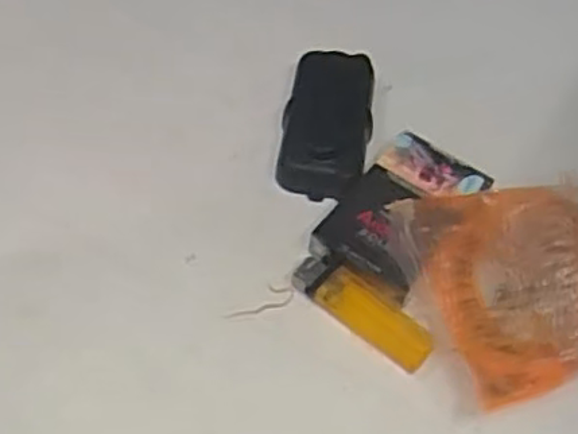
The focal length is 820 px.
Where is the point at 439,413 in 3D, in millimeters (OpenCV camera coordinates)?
(73, 96, 398)

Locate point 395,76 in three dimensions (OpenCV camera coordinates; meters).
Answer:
(0.069, -0.091, 0.529)

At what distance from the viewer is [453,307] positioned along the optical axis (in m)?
0.419

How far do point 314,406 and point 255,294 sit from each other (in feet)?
0.230

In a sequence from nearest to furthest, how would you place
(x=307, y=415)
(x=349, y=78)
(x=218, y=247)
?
1. (x=307, y=415)
2. (x=218, y=247)
3. (x=349, y=78)

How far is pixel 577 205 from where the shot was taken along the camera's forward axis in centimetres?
43.5

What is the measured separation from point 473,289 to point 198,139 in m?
0.192

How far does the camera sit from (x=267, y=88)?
523 millimetres

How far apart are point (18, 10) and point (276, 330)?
30.6cm

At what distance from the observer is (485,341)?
413 mm

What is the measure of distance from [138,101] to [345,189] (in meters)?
0.152

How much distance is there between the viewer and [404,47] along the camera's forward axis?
1.761ft

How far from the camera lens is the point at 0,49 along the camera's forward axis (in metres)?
0.551

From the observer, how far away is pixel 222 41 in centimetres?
55.6

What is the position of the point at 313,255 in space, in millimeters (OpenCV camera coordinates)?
(13, 20, 439)

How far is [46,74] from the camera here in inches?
21.09

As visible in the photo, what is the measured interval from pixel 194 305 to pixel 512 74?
25.3 centimetres

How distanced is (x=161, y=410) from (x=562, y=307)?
207 mm

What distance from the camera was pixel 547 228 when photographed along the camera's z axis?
430 millimetres

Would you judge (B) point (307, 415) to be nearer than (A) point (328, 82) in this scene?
Yes

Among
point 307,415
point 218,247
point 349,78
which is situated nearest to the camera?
point 307,415

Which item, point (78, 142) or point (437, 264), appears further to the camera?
point (78, 142)

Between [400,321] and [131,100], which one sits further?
[131,100]
